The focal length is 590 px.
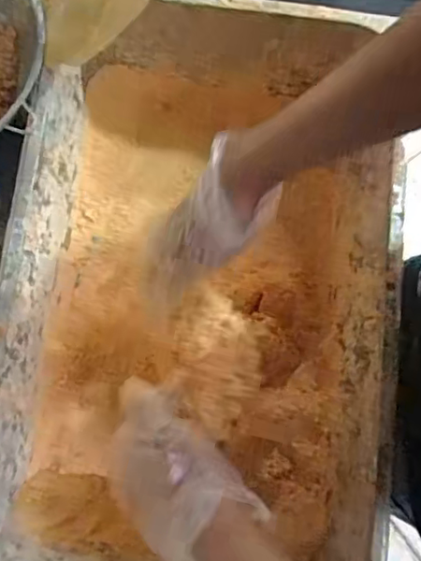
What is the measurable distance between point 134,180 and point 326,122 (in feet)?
0.824

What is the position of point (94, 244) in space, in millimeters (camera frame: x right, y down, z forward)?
(-125, -39, 626)

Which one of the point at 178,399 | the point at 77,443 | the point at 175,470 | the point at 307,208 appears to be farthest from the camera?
the point at 307,208

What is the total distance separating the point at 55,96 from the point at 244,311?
0.272 m

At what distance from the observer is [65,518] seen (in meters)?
0.561

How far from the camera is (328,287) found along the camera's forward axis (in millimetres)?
617

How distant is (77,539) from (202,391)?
0.614 feet

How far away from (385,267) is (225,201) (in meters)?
0.150

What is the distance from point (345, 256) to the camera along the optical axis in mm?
594

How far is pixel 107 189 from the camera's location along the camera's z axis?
633 mm

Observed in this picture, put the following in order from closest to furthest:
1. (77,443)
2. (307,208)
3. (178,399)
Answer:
(178,399) → (77,443) → (307,208)

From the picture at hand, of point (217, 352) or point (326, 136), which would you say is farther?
point (217, 352)

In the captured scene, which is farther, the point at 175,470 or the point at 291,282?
the point at 291,282

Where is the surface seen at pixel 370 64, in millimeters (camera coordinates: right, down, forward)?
(114, -155, 435)

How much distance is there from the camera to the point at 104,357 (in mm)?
603

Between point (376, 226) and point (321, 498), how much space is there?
251 mm

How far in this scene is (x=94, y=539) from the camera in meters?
0.561

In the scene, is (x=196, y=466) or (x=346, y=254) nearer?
(x=196, y=466)

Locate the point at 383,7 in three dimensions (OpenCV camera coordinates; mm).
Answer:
(189, -303, 671)

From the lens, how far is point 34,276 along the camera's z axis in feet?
1.723

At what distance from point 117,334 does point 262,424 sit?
0.567 feet

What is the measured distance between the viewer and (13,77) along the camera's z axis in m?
0.567

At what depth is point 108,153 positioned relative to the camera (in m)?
0.630
